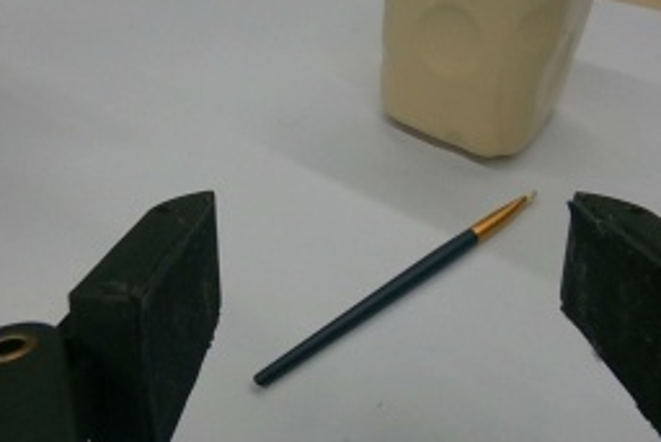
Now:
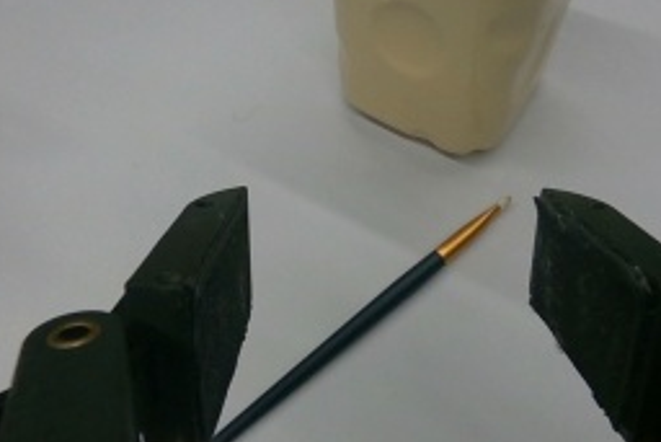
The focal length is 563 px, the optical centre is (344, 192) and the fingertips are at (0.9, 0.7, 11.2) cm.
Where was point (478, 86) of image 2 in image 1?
[509, 81]
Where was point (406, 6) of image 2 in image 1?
[450, 8]
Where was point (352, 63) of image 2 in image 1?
[395, 71]
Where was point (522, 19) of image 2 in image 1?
[550, 16]
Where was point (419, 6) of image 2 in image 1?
[462, 7]
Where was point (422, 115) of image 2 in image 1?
[455, 115]
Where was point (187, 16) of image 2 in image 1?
[241, 49]
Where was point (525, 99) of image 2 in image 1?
[545, 115]
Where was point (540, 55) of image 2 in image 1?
[560, 69]
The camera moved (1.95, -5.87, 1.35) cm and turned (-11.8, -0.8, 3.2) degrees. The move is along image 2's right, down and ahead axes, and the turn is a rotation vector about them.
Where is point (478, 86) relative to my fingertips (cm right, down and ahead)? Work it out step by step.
Same point in image 1: (509, 81)
Lens distortion: small
Without the rotation = (509, 81) rotated by (11.8, 0.8, -3.2) degrees = (519, -57)
Shift in y = -57 − 86 = -143 px
Pixels from centre = -57 − 192 = -249 px
Depth = (focal length × move down − pixels from centre × move ahead) / shift = (563 × (-5.87) − (-249) × 1.35) / (-143) = (-3304.81 − (-336.15)) / (-143) = -2968.66 / (-143) = 20.8 cm
Right of the camera = (x − centre x) × depth / focal length = (478 − 344) × 20.8 / 563 = 5.0 cm
Down from the camera = (y − centre y) × depth / focal length = (86 − 192) × 20.8 / 563 = -3.9 cm
From the fingertips = (right, down, depth) − fingertips = (5.0, -3.9, 20.8) − (0.9, 0.7, 11.2) = (4.1, -4.6, 9.6) cm
Between the fingers? no
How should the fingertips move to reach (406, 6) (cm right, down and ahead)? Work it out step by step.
Same point in image 1: (450, 8)
Lens distortion: small
Without the rotation = (450, 8) rotated by (11.8, 0.8, -3.2) degrees = (454, -139)
Shift in y = -139 − 6 = -145 px
Pixels from centre = -139 − 192 = -331 px
Depth = (focal length × move down − pixels from centre × move ahead) / shift = (563 × (-5.87) − (-331) × 1.35) / (-145) = (-3304.81 − (-446.85)) / (-145) = -2857.96 / (-145) = 19.7 cm
Right of the camera = (x − centre x) × depth / focal length = (406 − 344) × 19.7 / 563 = 2.2 cm
Down from the camera = (y − centre y) × depth / focal length = (6 − 192) × 19.7 / 563 = -6.5 cm
From the fingertips = (right, down, depth) − fingertips = (2.2, -6.5, 19.7) − (0.9, 0.7, 11.2) = (1.3, -7.2, 8.5) cm
Between the fingers? no
